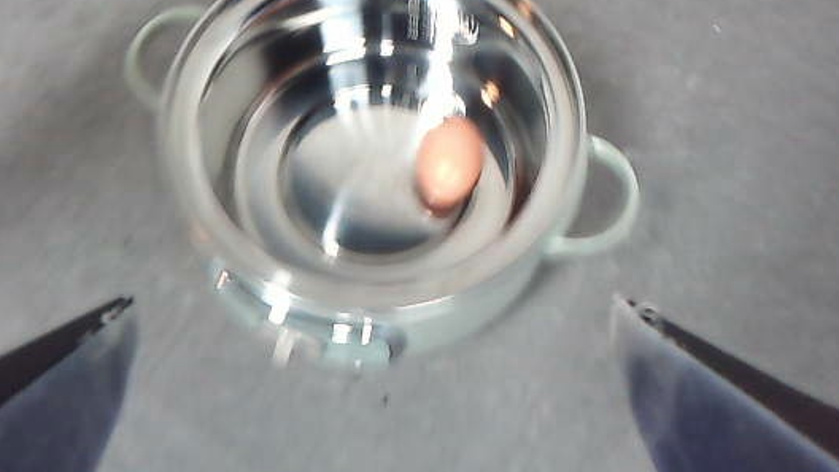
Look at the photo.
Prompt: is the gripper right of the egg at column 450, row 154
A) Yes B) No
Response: B) No

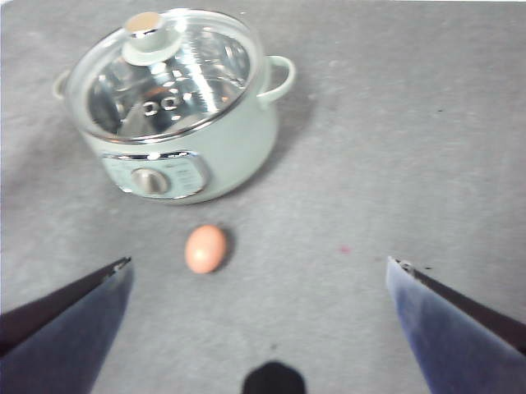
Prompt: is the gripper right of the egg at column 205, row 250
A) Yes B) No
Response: A) Yes

